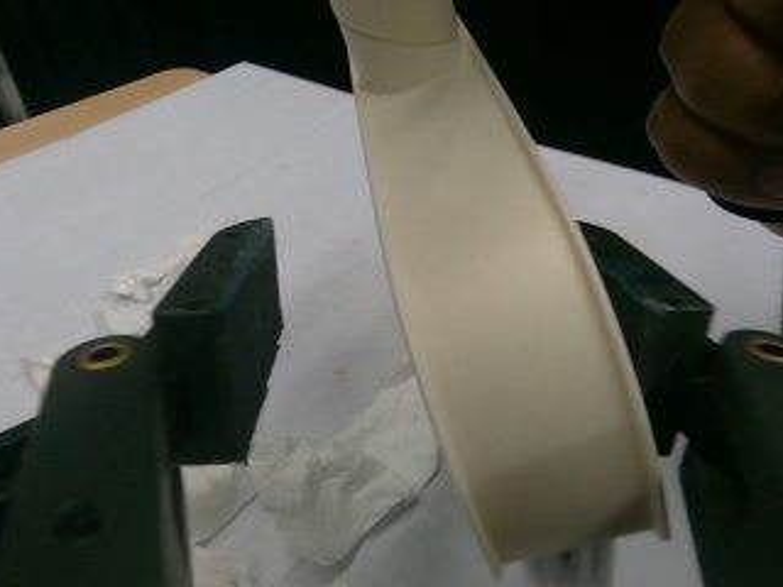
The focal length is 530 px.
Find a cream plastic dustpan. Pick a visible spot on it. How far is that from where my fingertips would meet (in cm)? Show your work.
Where the fingertips would meet: pixel (405, 271), depth ≈ 10.8 cm
Cream plastic dustpan: pixel (505, 314), depth ≈ 7.8 cm
Forward = object depth − fingertip depth = 7.8 − 10.8 = -3.0 cm
Right of the fingertips ≈ 1.3 cm
Down from the fingertips ≈ 0.8 cm
Straight-line distance = √(forward² + right² + down²) = √((-3.0)² + 1.3² + 0.8²) = 3.4 cm
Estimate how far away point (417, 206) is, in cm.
8.8
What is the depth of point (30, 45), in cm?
138.3
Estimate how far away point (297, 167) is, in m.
0.397
